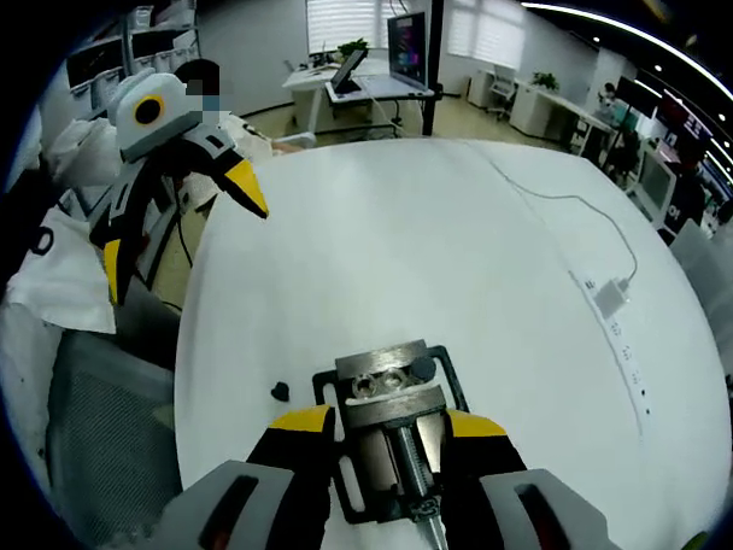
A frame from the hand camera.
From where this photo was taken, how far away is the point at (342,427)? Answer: 7.8 in
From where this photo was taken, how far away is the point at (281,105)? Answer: 130.6 in
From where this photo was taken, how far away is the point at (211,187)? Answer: 23.7 in
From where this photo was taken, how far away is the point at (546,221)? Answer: 14.7 in
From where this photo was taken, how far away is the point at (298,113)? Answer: 88.4 in
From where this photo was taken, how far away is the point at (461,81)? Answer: 132.8 in
